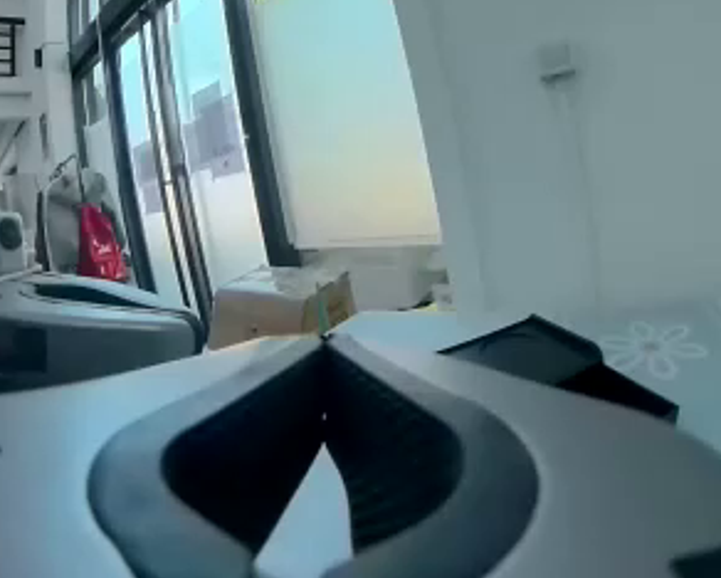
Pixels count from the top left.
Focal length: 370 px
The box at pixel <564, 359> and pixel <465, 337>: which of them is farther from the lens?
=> pixel <465, 337>
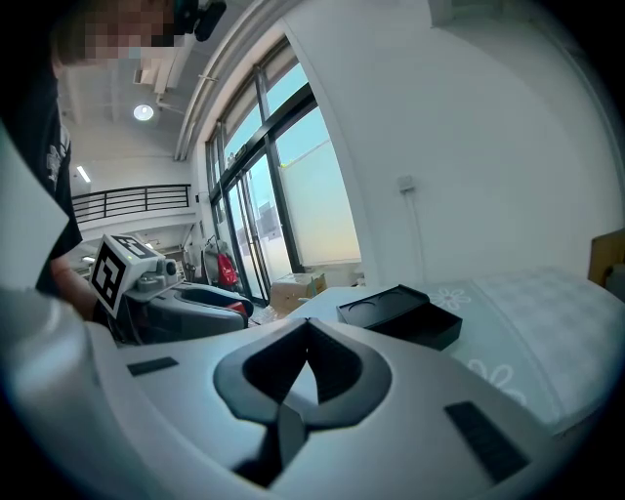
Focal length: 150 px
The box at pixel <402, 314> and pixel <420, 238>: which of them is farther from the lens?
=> pixel <420, 238>
